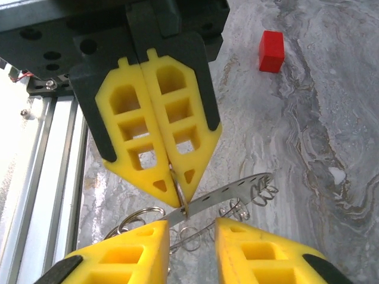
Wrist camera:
the point at (x=330, y=242) → the point at (x=332, y=208) length (centimetres) = 3.7
the point at (x=34, y=49) depth from viewpoint (centimetres) = 9.0
the point at (x=111, y=262) distance from viewpoint (centimetres) = 7.0
the point at (x=34, y=49) → the point at (x=122, y=262) length (centimetres) = 8.6
viewer distance to the point at (x=185, y=241) (centimetres) = 22.9
the point at (x=330, y=242) rearward offset from the point at (x=122, y=262) (centimetres) = 15.8
